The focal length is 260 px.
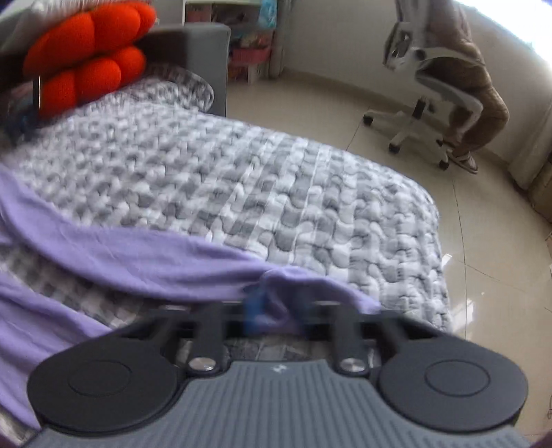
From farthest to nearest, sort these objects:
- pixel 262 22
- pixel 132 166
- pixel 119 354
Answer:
1. pixel 262 22
2. pixel 132 166
3. pixel 119 354

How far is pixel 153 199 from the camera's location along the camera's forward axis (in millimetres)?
207

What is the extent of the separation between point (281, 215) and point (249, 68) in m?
1.74

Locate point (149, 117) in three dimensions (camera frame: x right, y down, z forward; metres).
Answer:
(-0.180, -0.158, 0.303)

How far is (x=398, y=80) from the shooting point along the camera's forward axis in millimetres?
1510

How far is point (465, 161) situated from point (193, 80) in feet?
5.14

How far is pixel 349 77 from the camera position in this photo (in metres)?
1.64

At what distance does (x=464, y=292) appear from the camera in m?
0.67

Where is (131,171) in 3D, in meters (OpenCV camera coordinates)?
(-0.152, -0.061, 0.232)

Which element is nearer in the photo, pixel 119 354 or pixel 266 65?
pixel 119 354

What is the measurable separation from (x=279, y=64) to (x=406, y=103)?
99.5cm

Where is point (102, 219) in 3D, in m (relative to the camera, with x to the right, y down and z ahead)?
(-0.152, -0.009, 0.185)

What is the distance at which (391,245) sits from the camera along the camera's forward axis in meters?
0.20

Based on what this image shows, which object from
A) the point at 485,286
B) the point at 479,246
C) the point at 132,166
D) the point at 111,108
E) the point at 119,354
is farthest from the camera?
the point at 479,246

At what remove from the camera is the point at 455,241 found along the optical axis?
817 millimetres

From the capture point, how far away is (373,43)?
1392mm

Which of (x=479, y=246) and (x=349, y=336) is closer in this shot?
(x=349, y=336)

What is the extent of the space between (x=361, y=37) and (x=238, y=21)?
0.87m

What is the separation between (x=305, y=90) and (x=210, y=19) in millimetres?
838

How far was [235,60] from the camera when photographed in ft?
4.92

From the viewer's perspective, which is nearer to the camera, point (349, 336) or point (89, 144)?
point (349, 336)

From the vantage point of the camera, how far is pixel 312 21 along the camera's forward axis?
1402 mm

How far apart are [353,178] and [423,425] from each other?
24.9 cm
